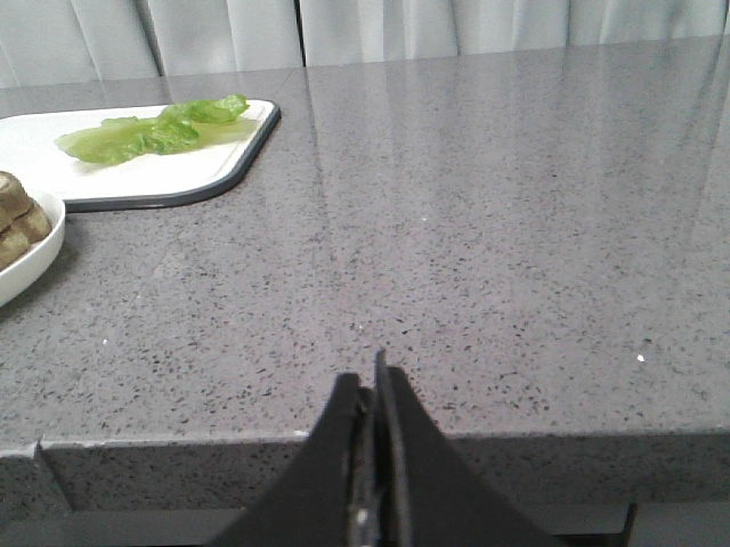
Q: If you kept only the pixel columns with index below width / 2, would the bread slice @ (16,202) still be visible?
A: yes
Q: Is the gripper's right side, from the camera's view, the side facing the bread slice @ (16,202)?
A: no
